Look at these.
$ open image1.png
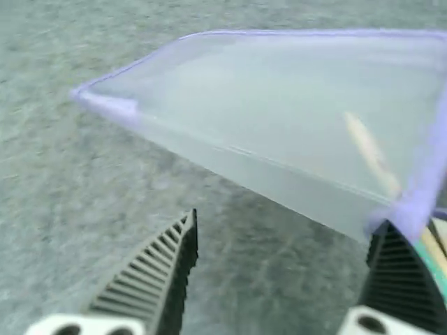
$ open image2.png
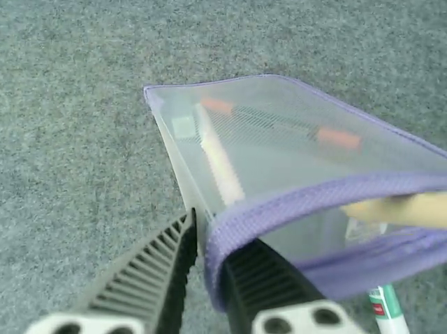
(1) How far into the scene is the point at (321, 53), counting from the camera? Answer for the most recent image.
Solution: Estimated at 30.5 centimetres.
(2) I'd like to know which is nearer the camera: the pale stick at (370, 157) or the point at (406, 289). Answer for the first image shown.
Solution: Going with the point at (406, 289).
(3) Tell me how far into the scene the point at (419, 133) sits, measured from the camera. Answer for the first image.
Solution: Looks like 21.8 centimetres.
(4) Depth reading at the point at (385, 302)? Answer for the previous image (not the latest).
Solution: I'd say 7.7 centimetres.
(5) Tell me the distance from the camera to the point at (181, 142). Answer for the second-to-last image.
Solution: The camera is 22.8 centimetres from the point at (181, 142).
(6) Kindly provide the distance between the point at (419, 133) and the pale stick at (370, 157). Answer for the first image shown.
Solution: I get 4.6 centimetres.
